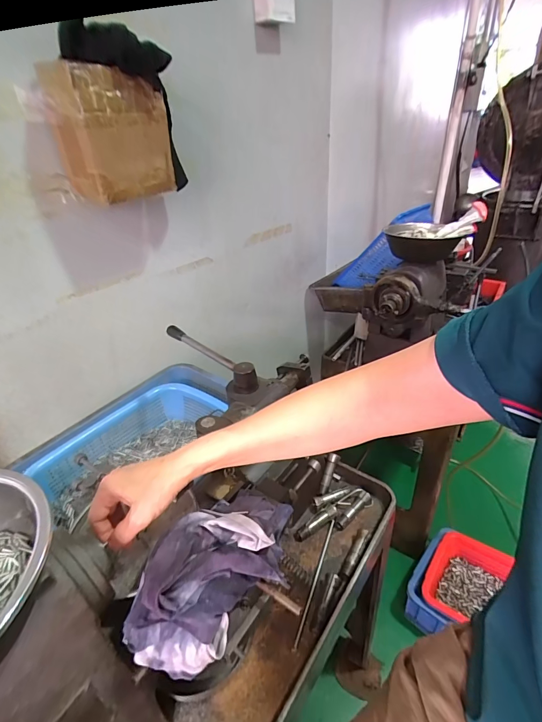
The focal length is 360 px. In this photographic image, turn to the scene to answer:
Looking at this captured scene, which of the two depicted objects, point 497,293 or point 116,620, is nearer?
point 116,620

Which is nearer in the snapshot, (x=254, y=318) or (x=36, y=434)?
(x=36, y=434)

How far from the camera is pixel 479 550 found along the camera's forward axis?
1027 millimetres

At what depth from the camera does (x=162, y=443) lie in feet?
2.355

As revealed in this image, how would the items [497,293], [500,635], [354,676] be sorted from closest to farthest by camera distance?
[500,635] < [354,676] < [497,293]

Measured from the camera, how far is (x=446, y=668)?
29.9 cm

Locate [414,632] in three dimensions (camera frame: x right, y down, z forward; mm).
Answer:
(408, 776, 1018)

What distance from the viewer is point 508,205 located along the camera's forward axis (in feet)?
5.481

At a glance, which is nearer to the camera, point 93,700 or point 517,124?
point 93,700

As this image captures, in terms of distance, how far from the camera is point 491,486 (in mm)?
1133

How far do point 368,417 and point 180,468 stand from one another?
0.629ft

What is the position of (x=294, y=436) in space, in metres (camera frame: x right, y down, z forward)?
(0.023, 0.075, 0.353)

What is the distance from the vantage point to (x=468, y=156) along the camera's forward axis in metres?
2.284

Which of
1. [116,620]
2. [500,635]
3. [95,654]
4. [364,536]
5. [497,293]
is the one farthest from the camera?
[497,293]

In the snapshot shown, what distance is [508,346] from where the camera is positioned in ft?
0.797

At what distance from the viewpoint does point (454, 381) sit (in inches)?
10.94

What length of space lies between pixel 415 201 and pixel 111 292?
2173 millimetres

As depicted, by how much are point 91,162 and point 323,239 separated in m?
1.489

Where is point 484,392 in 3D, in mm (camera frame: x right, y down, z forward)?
(157, 23, 262)

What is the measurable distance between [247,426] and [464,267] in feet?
2.819

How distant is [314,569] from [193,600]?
295 millimetres

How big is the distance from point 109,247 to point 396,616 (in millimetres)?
1250

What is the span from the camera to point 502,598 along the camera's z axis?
286mm
